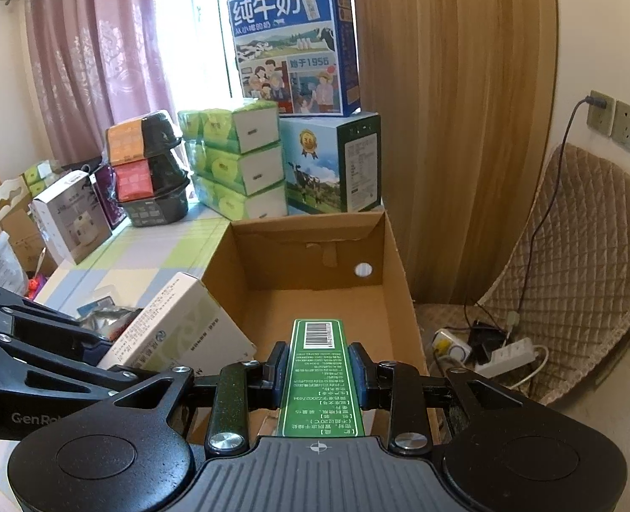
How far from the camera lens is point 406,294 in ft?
0.97

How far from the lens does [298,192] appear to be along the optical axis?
65.7 centimetres

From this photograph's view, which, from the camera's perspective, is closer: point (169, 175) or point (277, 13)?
point (277, 13)

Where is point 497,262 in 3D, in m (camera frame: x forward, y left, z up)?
(0.878, -0.575, -0.014)

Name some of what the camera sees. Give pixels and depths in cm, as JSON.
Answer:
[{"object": "green carton", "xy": [319, 375], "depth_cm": 10.1}]

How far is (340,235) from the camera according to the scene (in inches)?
16.83

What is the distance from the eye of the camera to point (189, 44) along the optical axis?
1283 millimetres

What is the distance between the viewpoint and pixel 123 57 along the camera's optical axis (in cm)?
118.7

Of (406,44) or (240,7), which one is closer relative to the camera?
(240,7)

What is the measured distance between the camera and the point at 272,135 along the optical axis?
56.0cm

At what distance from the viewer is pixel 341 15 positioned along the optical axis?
1.445ft

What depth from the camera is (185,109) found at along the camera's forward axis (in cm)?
61.1

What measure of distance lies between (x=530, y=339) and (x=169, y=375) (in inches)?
30.00

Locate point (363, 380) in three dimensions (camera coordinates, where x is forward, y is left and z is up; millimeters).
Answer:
(91, -15, -38)

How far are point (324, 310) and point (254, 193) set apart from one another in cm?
27.2

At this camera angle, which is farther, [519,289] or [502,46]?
[519,289]

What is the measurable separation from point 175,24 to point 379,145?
4.536ft

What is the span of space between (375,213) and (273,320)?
208mm
